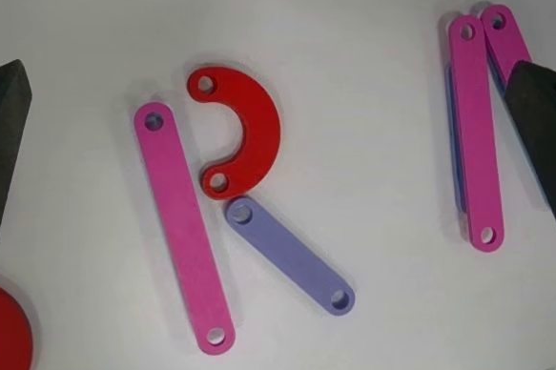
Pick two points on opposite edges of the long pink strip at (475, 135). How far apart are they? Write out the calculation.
True size ≈ 13.0 cm
Edge pixels: (463, 15), (487, 250)
Size in pixels = sqrt((487 - 463)^2 + (250 - 15)^2) = 236 px
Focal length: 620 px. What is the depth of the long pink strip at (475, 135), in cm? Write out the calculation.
Depth = focal length * true size / size in pixels = 620 * 13.0 / 236 = 34.2 cm
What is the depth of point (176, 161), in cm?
30.6
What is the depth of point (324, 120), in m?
0.331
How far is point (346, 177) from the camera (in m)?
0.334
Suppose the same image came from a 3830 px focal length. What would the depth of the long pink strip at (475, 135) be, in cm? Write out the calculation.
Depth = focal length * true size / size in pixels = 3830 * 13.0 / 236 = 211.0 cm
